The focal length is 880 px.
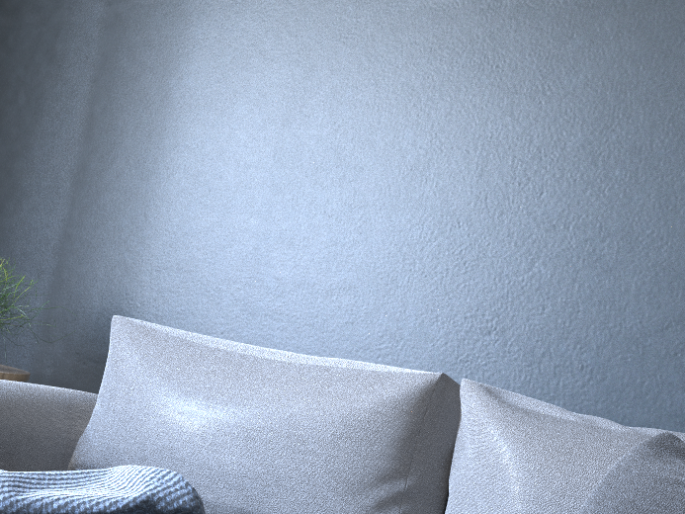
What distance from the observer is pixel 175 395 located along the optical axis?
5.99ft

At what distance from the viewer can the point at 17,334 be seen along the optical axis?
8.61ft

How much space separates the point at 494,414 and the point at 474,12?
1.04 meters

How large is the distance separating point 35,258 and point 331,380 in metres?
1.32

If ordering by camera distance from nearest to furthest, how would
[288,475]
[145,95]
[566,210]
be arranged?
[288,475], [566,210], [145,95]

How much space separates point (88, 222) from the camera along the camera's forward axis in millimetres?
2581

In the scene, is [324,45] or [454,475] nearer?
[454,475]

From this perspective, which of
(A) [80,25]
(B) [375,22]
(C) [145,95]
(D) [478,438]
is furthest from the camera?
(A) [80,25]

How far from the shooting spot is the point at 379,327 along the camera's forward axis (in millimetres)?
2071

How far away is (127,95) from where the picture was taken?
2613mm

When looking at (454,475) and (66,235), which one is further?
(66,235)

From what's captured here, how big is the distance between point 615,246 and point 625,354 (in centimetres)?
23

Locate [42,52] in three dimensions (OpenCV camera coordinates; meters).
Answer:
(-0.96, -0.65, 2.83)

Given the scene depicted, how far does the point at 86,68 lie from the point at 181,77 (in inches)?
15.1

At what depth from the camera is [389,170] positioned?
2147 millimetres

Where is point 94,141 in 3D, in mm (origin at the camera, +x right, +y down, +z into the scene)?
(-743, -344, 2638)

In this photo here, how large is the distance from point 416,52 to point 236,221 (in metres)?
0.63

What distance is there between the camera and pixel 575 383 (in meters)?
1.83

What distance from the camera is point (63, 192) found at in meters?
2.66

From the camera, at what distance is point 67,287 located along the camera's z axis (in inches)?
101

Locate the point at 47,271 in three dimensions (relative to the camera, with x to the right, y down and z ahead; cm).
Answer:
(-88, 4, 262)

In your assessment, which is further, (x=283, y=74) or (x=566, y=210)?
(x=283, y=74)

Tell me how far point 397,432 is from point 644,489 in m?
0.52
